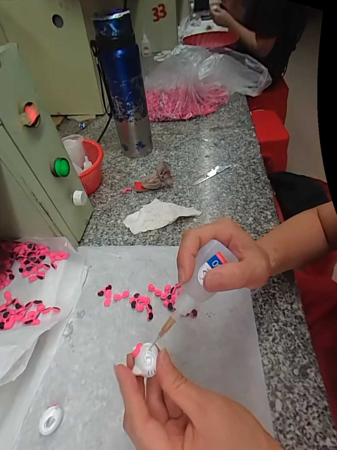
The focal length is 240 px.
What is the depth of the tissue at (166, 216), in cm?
47.2
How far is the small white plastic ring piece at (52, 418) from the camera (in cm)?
27.4
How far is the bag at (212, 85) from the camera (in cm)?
74.6
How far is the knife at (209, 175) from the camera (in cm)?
54.2
